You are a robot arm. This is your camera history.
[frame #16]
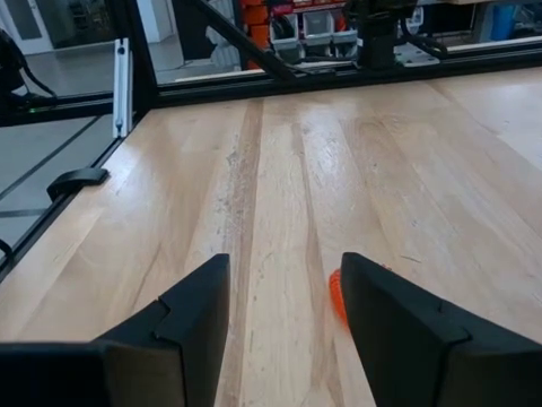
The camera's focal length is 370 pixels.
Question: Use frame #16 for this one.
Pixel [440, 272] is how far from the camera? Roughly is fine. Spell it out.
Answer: nine inches

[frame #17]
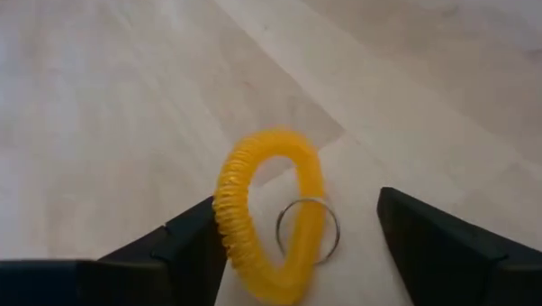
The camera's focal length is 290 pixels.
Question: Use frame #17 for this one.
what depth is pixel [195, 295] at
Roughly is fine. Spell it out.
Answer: three inches

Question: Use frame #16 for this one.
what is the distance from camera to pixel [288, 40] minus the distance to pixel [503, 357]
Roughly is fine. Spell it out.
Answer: seventy-six inches

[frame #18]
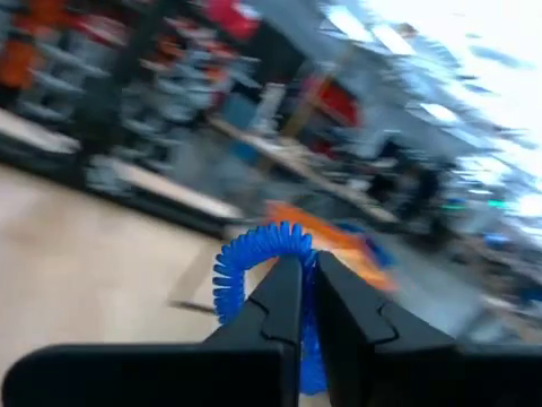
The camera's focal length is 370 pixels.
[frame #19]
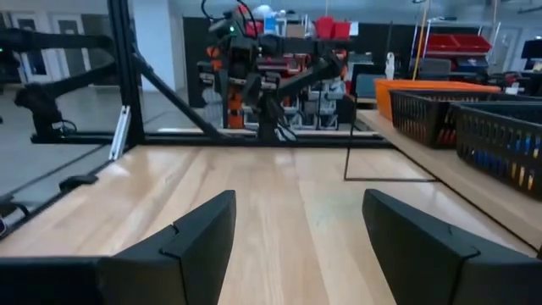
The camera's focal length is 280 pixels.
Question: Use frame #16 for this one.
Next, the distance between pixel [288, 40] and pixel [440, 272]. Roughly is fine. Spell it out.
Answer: seventy-eight inches

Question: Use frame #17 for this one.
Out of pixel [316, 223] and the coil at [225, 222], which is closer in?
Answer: the coil at [225, 222]

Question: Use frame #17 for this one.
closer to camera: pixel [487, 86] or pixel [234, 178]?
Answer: pixel [234, 178]

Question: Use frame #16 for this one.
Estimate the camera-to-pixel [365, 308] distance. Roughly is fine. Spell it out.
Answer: four inches

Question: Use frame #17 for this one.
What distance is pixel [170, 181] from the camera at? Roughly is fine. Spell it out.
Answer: five inches

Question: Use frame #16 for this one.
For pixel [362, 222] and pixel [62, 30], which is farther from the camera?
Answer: pixel [62, 30]

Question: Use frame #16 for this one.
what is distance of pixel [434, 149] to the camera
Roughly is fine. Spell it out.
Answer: fourteen inches

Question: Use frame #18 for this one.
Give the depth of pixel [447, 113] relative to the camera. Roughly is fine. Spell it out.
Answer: one hundred sixty inches

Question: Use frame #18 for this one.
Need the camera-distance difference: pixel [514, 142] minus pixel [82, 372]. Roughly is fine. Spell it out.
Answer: one hundred fifty-six inches

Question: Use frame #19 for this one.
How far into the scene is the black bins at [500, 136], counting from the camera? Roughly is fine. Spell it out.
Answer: eight inches

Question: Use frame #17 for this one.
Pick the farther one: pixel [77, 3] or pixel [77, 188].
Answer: pixel [77, 3]

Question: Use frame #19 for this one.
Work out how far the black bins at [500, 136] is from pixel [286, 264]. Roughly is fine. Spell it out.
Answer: ten inches

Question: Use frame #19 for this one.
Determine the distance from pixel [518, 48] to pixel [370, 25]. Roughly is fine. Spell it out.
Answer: eighty-nine inches

